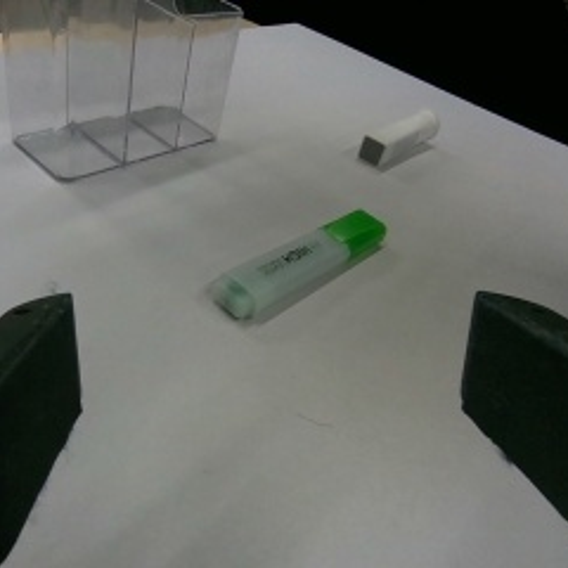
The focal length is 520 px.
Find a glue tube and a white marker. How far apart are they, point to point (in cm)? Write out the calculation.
Glue tube: at (285, 268), depth ≈ 24.6 cm
White marker: at (408, 133), depth ≈ 38.9 cm
Offset in the image plane ≈ 15.2 cm
Depth offset = 38.9 - 24.6 = 14.3 cm
Distance = √(offset in the image plane² + depth offset²) = √(15.2² + 14.3²) = 20.9 cm
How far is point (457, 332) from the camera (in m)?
0.26
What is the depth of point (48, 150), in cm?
28.1
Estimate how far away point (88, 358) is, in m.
0.20
